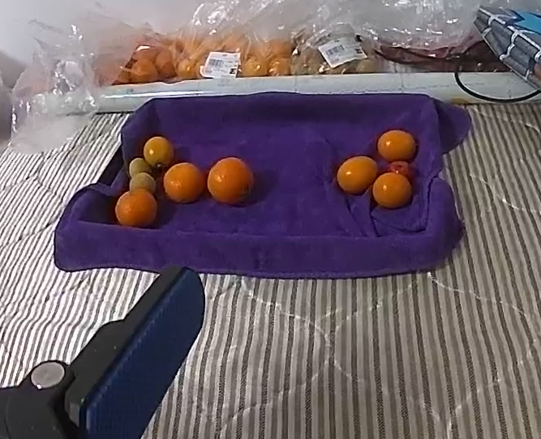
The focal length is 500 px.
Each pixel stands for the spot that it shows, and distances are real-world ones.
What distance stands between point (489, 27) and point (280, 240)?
1.164 feet

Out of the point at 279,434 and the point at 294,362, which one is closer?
the point at 279,434

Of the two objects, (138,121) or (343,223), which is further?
(138,121)

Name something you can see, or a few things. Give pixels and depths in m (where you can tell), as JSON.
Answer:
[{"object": "striped mattress", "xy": [426, 397], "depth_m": 0.313}, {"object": "purple towel", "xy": [305, 235]}]

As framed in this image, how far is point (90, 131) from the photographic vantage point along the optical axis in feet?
2.066

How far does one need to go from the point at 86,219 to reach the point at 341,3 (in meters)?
0.409

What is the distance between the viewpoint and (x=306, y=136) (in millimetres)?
527

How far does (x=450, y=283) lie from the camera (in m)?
0.374

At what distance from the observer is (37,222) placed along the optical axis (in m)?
0.522

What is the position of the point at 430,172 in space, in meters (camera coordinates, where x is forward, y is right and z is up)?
(0.417, 0.138, 0.040)

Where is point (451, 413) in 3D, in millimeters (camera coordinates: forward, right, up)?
(300, 110, -133)

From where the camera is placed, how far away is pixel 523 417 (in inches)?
11.11

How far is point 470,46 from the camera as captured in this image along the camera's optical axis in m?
0.536

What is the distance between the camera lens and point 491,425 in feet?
0.936

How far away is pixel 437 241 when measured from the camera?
37.0cm

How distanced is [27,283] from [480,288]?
41.9cm

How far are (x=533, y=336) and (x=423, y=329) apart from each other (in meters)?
0.081

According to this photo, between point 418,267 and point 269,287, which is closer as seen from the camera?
point 418,267
